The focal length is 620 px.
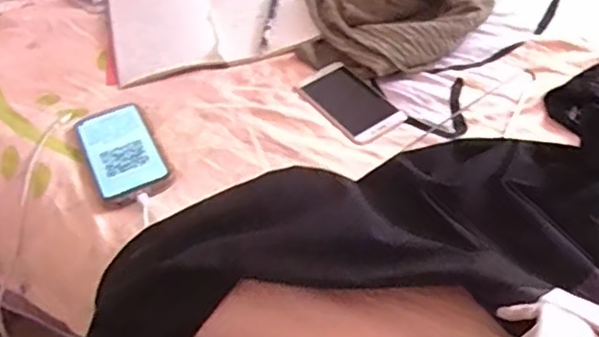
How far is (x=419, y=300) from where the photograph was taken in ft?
1.743

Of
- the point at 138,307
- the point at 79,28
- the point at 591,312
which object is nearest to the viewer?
the point at 591,312

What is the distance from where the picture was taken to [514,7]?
83.9cm

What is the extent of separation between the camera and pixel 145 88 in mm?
849

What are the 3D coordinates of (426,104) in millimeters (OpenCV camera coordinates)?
(155, -77, 745)

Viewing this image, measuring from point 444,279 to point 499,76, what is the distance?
338 mm

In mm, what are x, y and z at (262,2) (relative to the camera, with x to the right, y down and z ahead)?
(-49, -239, 941)

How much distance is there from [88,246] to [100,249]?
1.2cm

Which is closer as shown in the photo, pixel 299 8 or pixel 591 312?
pixel 591 312

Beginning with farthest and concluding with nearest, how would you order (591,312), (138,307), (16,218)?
(16,218) → (138,307) → (591,312)

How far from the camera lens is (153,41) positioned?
896 mm

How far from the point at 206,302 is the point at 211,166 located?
18.3 centimetres

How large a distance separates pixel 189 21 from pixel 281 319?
0.496 meters

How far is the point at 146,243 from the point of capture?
647mm

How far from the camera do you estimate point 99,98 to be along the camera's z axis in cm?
84.0

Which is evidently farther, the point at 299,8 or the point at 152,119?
the point at 299,8

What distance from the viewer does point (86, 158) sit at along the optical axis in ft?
2.500

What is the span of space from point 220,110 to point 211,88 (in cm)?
5.5

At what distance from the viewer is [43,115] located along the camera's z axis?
32.65 inches

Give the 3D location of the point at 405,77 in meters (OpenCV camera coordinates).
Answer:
(0.133, -0.114, 0.774)

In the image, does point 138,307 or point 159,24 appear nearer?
point 138,307

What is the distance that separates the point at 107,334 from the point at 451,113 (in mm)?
434

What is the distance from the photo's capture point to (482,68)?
0.770 meters
